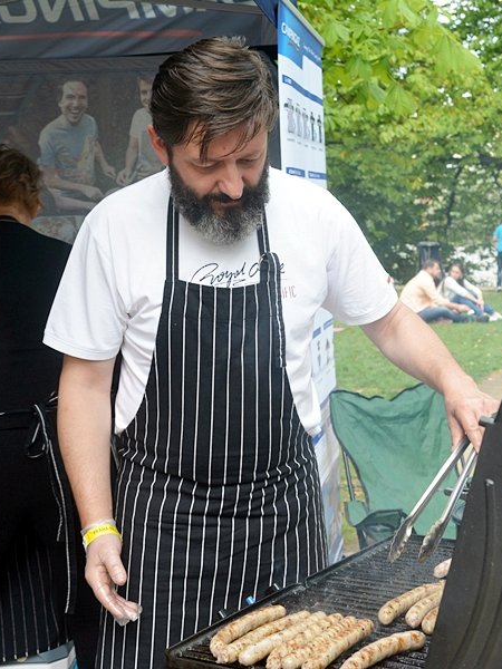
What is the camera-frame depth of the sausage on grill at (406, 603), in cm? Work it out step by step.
Edges: (379, 623), (442, 581)
True size across the line of sight ≈ 14.0 cm
Apparent size = √((442 - 379)² + (623 - 581)²) = 76 px
Focal length ≈ 1080 px
Depth = focal length × true size / apparent size = 1080 × 14.0 / 76 = 198.9 cm
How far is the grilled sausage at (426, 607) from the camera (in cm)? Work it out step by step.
Edges: (444, 582), (406, 622)
True size across the line of sight ≈ 10.0 cm
Apparent size = √((444 - 406)² + (622 - 582)²) = 55 px
Depth = focal length × true size / apparent size = 1080 × 10.0 / 55 = 196.4 cm
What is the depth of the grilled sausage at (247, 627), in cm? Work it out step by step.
Edges: (209, 649), (282, 605)
True size across the line of sight ≈ 14.8 cm
Apparent size = √((282 - 209)² + (649 - 605)²) = 85 px
Depth = focal length × true size / apparent size = 1080 × 14.8 / 85 = 188.0 cm
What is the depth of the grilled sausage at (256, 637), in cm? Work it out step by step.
Edges: (216, 662), (306, 611)
True size across the line of sight ≈ 17.4 cm
Apparent size = √((306 - 216)² + (662 - 611)²) = 103 px
Depth = focal length × true size / apparent size = 1080 × 17.4 / 103 = 182.4 cm
